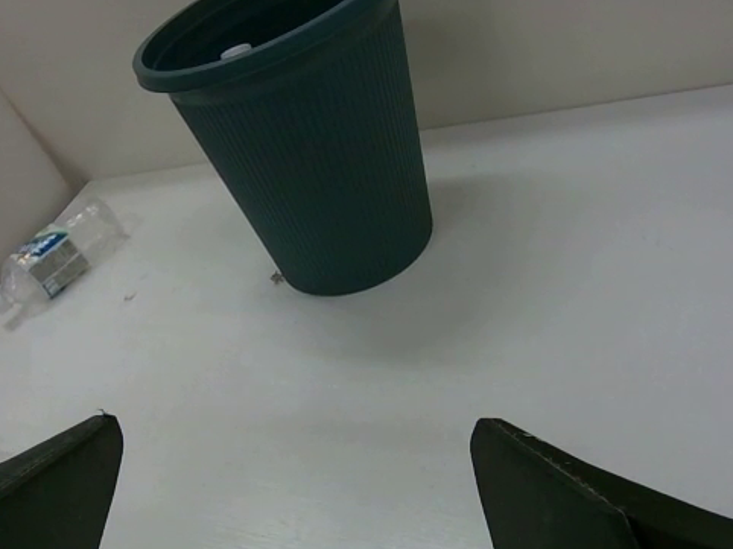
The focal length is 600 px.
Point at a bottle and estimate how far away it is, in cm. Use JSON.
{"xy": [87, 234], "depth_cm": 80.5}
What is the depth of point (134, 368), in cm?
61.9
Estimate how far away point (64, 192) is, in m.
1.023
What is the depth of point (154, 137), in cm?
89.7
